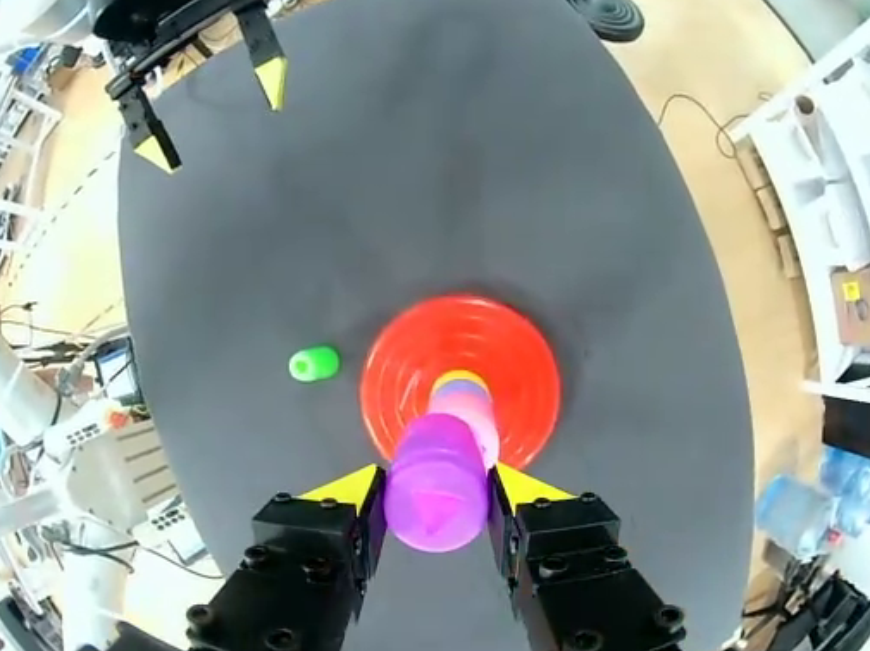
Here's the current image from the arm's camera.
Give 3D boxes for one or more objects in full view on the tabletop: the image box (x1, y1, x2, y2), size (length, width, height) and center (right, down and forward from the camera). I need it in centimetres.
1. green plastic cup: [289, 346, 339, 382], [2.6, 2.6, 5.2], [-9.9, 3.1, 29.8] cm

